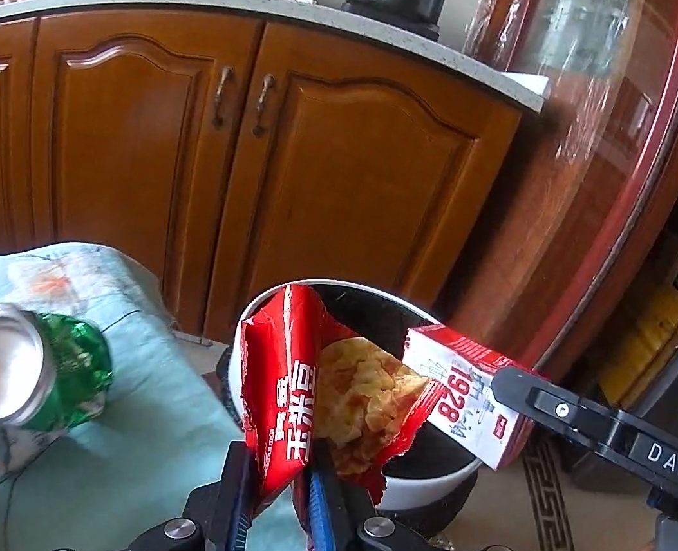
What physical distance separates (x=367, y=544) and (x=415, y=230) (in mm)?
713

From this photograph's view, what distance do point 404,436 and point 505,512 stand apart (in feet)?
3.27

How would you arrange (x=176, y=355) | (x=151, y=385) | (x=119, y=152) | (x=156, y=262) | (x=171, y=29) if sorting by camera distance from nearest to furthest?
(x=151, y=385) → (x=176, y=355) → (x=171, y=29) → (x=119, y=152) → (x=156, y=262)

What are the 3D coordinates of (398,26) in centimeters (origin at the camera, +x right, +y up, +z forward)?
(14.7, 53.5, 73.6)

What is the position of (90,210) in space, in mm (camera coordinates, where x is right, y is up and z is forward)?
(-504, 158, 720)

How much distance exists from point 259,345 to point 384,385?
0.04m

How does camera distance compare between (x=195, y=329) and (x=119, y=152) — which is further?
(x=195, y=329)

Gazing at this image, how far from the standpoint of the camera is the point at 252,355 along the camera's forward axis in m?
0.11

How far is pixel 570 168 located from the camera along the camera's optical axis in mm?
617

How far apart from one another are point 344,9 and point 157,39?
15.43 inches

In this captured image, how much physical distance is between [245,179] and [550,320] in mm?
558

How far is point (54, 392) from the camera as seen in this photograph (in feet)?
0.44

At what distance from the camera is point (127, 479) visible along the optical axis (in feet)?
0.55

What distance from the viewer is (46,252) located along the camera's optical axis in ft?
1.01

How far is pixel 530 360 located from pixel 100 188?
0.84 meters

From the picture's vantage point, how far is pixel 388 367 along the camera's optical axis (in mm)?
125

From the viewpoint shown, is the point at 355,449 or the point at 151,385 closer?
the point at 355,449

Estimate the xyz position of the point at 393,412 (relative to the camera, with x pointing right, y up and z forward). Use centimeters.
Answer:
(1.7, -4.0, 11.3)

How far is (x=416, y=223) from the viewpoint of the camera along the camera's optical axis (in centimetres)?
74.4

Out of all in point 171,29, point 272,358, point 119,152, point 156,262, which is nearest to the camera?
point 272,358

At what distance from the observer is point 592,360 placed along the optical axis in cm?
103.0

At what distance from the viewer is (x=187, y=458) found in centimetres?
19.3

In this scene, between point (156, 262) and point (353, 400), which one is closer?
point (353, 400)
